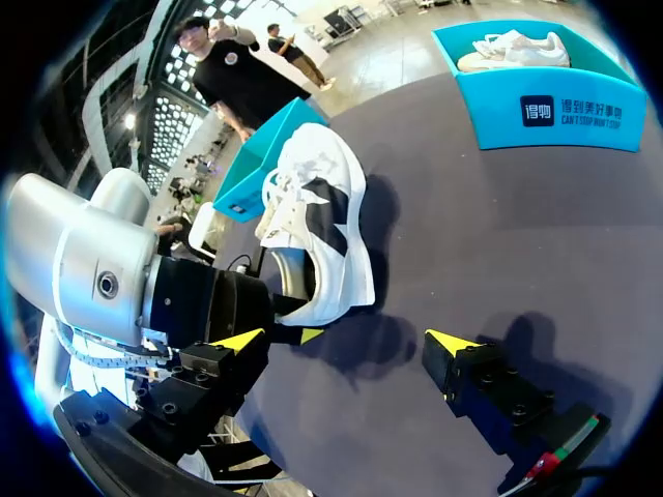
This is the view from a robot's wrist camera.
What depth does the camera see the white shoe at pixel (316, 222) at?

23.8 centimeters

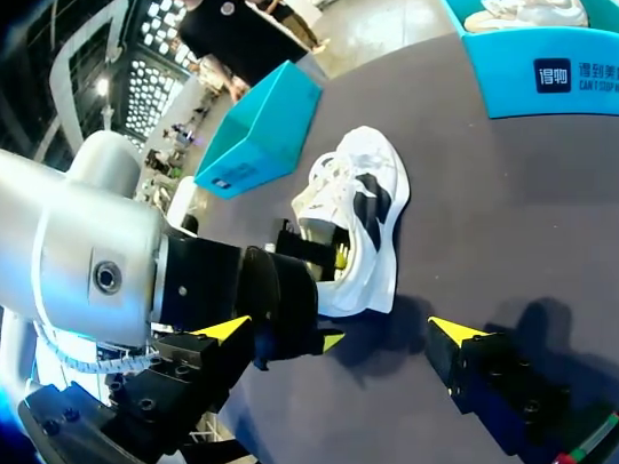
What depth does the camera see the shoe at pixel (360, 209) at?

26.1 centimeters

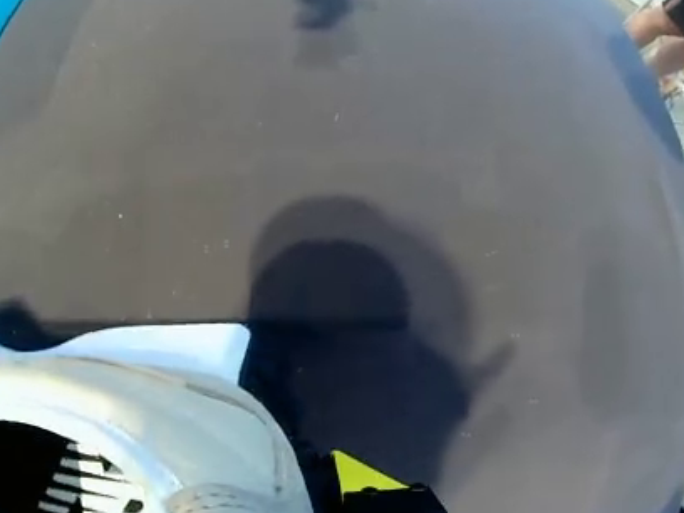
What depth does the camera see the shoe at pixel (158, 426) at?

6.3 centimeters

